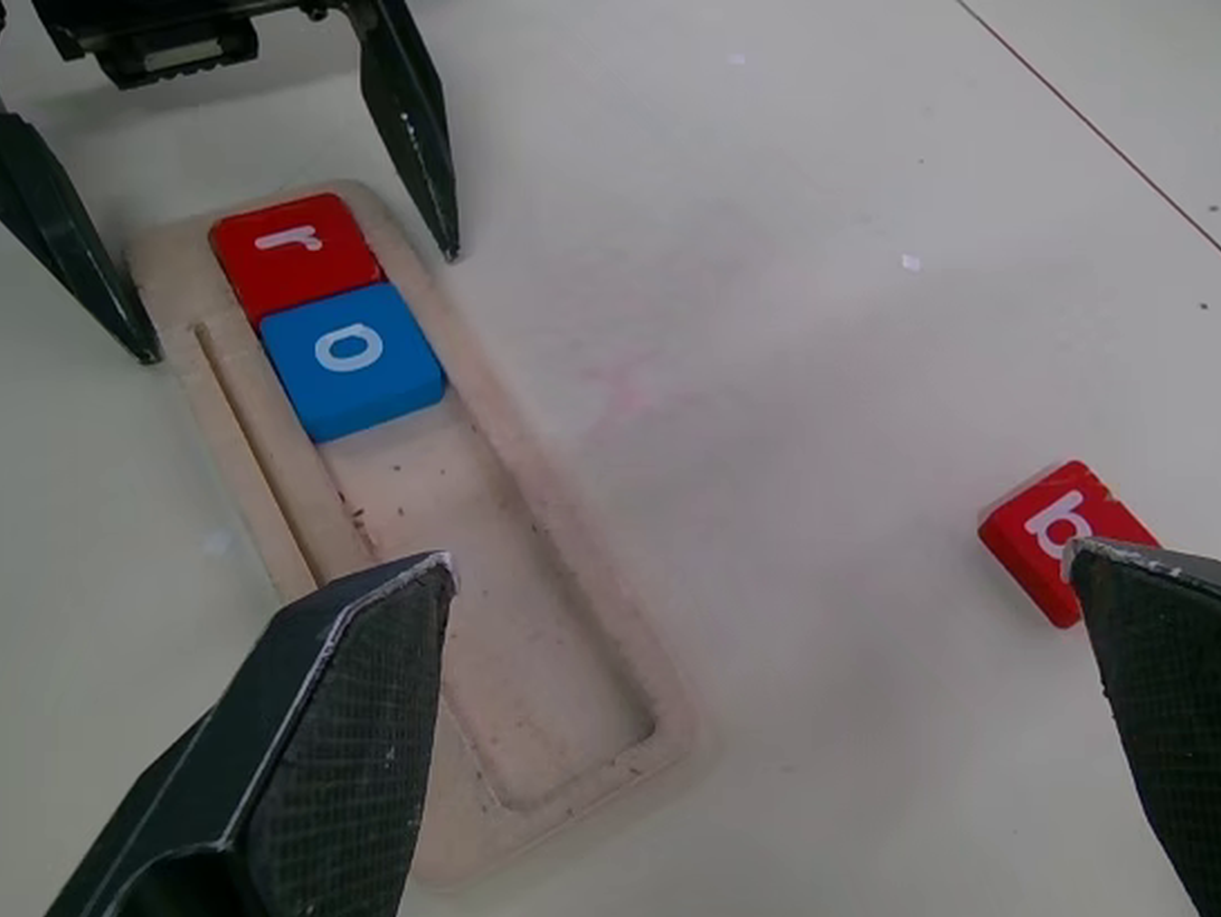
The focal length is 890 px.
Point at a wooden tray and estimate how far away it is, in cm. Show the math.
Position in the image: (564, 694)
Edge pixels: (269, 574), (537, 444)
Span in the image = sqrt((537 - 269)**2 + (574 - 444)**2) = 298 px
Physical span ~ 6.0 cm
Distance from the camera = focal length * physical span / span in the image = 890 * 6.0 / 298 = 17.9 cm
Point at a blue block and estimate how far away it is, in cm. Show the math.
Position in the image: (356, 363)
Edge pixels: (285, 384), (420, 335)
Span in the image = sqrt((420 - 285)**2 + (384 - 335)**2) = 144 px
Physical span ~ 3.1 cm
Distance from the camera = focal length * physical span / span in the image = 890 * 3.1 / 144 = 19.2 cm
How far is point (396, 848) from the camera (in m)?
0.080
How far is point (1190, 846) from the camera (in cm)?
7.8
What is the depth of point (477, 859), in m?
0.153
